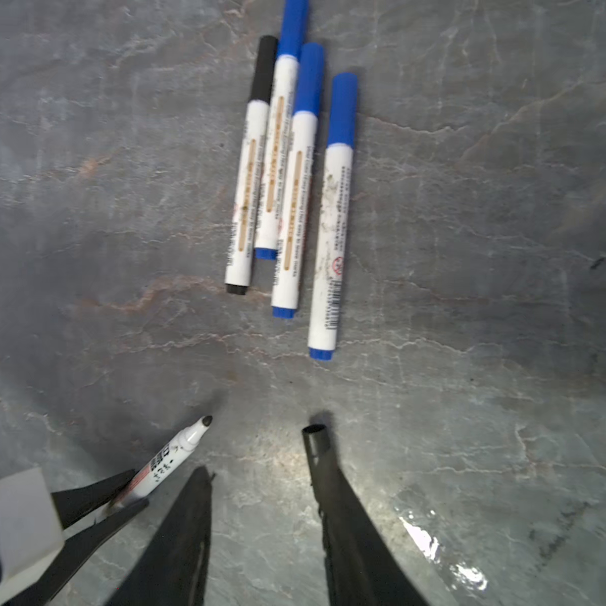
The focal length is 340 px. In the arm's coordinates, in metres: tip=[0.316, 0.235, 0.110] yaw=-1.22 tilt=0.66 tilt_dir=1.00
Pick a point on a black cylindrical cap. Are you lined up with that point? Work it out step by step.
Black cylindrical cap: at (261, 87)
Spot straight below the gripper: (338, 399)
Gap right in the picture ≈ -0.039 m
Gap up in the picture ≈ 0.163 m
Picture right, in the arm's axes = (cos(yaw), sin(yaw)) = (cos(-1.22), sin(-1.22)) = (0.344, -0.939)
Picture up, in the arm's axes = (-sin(yaw), cos(yaw)) = (0.939, 0.344)
Move = gap right · picture right + gap up · picture up = -0.039 · (0.344, -0.939) + 0.163 · (0.939, 0.344) = (0.140, 0.093) m
New position = tip + move = (0.316, 0.235) + (0.140, 0.093) = (0.456, 0.328) m
Distance to move = √(0.140² + 0.093²) = 0.168 m
Lined up (within 0.02 m)? 0.168 ≥ 0.02, so no
